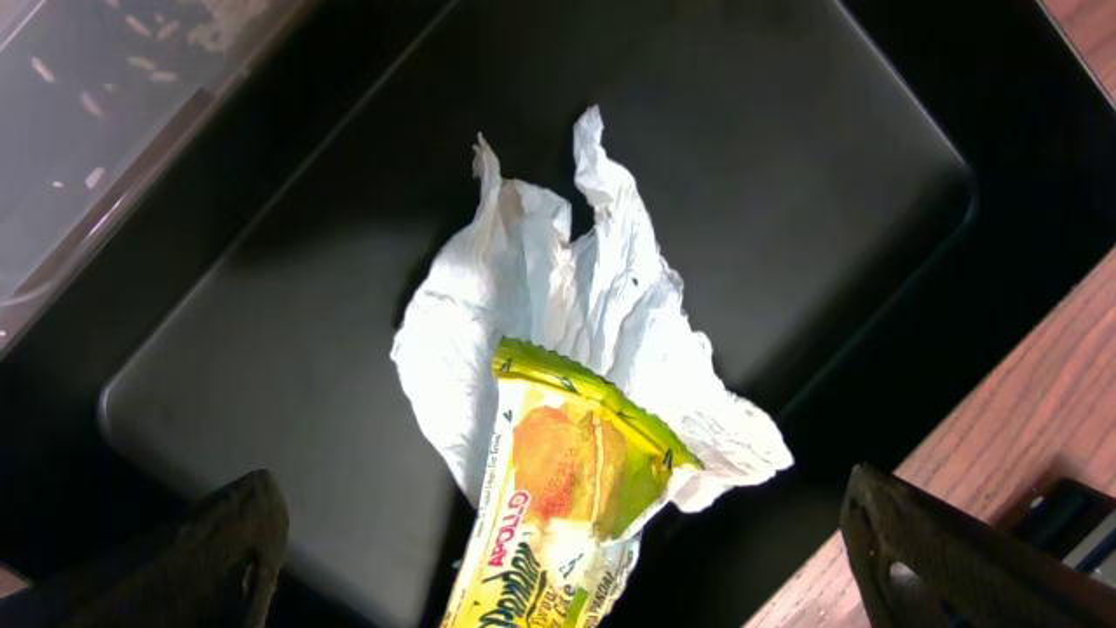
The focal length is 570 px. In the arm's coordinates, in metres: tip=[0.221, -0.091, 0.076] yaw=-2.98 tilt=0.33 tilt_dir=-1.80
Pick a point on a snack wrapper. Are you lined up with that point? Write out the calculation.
Snack wrapper: at (586, 456)
Going straight down, the gripper lands at: (531, 440)
Offset right in the picture ≈ 0.013 m
Offset up in the picture ≈ -0.005 m
Picture right, in the arm's axes = (cos(yaw), sin(yaw)) = (cos(-2.98), sin(-2.98)) = (-0.987, -0.161)
Picture up, in the arm's axes = (-sin(yaw), cos(yaw)) = (0.161, -0.987)
Move = offset right · picture right + offset up · picture up = 0.013 · (-0.987, -0.161) + (-0.005) · (0.161, -0.987) = (-0.014, 0.003) m
New position = tip + move = (0.221, -0.091) + (-0.014, 0.003) = (0.207, -0.088) m
Length of the move = √((-0.014)² + 0.003²) = 0.014 m
Lined up (within 0.02 m)? 0.014 < 0.02, so yes
